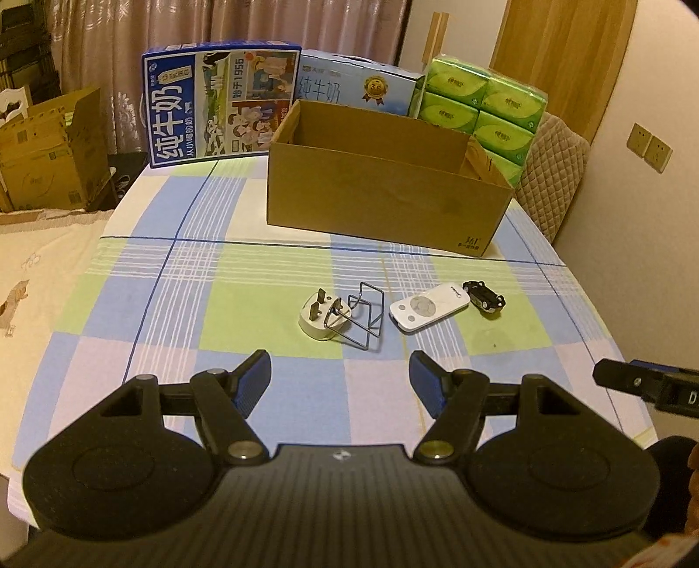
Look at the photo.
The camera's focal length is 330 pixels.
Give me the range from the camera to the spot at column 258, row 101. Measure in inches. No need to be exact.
Roughly 20 in from the viewpoint.

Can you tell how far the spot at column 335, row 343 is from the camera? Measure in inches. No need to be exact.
The camera is 13 in from the spot at column 335, row 343.

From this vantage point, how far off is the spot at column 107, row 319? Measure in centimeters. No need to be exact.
It's about 29 cm away.

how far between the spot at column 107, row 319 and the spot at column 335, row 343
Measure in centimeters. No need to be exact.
My estimate is 26 cm.

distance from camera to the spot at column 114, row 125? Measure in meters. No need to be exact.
Around 1.28 m.

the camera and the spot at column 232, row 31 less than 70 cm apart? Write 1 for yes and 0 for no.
0

